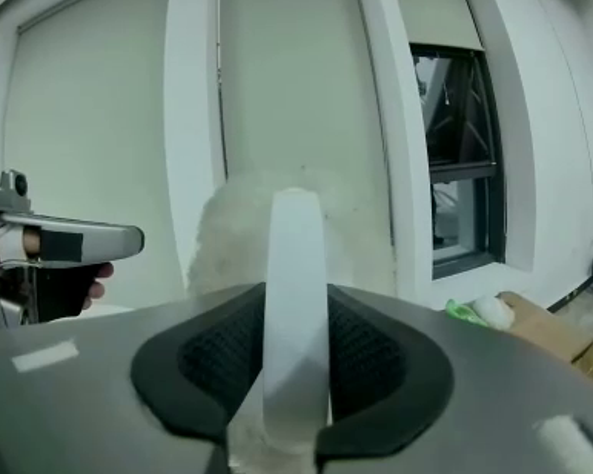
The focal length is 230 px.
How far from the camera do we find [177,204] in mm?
925

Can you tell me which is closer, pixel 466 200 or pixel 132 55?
pixel 132 55

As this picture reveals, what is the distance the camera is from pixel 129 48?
818mm

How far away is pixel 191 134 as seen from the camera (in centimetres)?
85.2

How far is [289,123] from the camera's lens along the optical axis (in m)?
0.996

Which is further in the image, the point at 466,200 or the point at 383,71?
the point at 466,200

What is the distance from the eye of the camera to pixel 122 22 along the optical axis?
2.505ft

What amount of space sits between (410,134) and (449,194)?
0.806 meters

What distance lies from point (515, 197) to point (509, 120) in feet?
1.562

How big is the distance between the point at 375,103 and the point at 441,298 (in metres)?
1.097

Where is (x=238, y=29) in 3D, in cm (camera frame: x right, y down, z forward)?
(-30.8, -102.9, 85.3)

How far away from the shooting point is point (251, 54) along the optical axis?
89.5 centimetres

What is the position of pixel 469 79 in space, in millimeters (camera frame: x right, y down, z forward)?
(1182, -987, 1083)

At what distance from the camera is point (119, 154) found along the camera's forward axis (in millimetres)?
968

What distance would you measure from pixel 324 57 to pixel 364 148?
51.0 centimetres

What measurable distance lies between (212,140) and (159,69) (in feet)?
1.763

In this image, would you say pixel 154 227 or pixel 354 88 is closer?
pixel 354 88

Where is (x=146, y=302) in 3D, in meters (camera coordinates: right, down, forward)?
(-0.809, 0.395, 1.176)

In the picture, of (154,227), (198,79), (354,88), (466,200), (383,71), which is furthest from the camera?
(466,200)

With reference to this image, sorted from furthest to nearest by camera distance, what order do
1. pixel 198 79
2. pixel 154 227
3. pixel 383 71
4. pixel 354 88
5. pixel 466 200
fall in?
1. pixel 466 200
2. pixel 154 227
3. pixel 354 88
4. pixel 383 71
5. pixel 198 79

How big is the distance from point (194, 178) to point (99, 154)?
0.649 metres

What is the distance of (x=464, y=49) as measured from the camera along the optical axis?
0.936m

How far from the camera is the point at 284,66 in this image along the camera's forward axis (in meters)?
0.920
